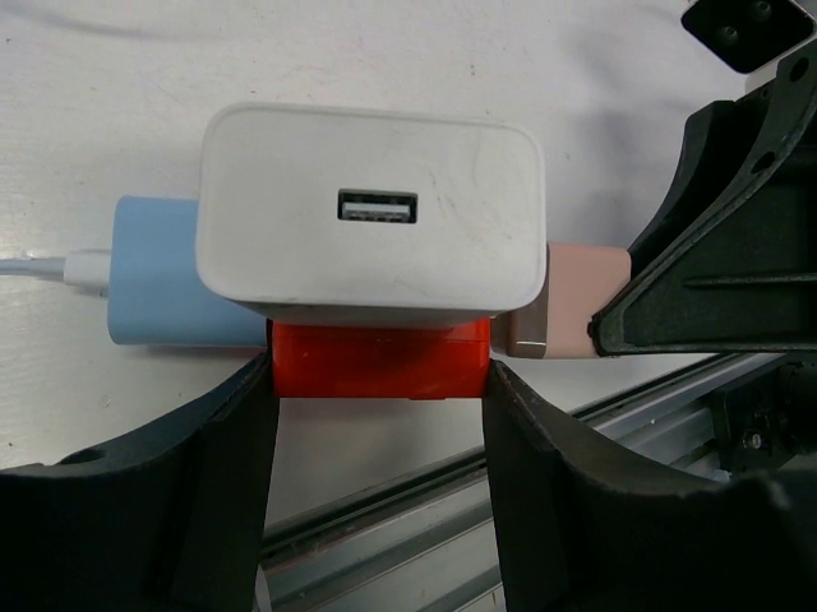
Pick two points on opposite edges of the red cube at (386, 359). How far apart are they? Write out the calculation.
True size: about 5.7 cm
Endpoints: (274, 361), (488, 359)
Size in pixels = sqrt((488 - 274)^2 + (361 - 359)^2) = 214 px
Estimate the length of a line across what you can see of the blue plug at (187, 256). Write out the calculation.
True size: about 3.9 cm
Endpoints: (186, 345), (189, 201)
Size in pixels = sqrt((189 - 186)^2 + (345 - 201)^2) = 144 px
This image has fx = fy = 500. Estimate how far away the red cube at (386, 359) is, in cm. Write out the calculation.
Distance = focal length * true size / size in pixels = 500 * 5.7 / 214 = 13.3 cm
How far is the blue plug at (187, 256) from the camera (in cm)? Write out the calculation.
Distance = focal length * true size / size in pixels = 500 * 3.9 / 144 = 13.5 cm
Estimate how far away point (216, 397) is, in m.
0.11
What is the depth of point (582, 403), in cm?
27.2
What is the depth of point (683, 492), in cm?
4.3
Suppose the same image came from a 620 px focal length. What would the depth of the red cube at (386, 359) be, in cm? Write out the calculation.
Distance = focal length * true size / size in pixels = 620 * 5.7 / 214 = 16.5 cm
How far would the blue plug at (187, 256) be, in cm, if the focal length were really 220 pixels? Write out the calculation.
Distance = focal length * true size / size in pixels = 220 * 3.9 / 144 = 6.0 cm
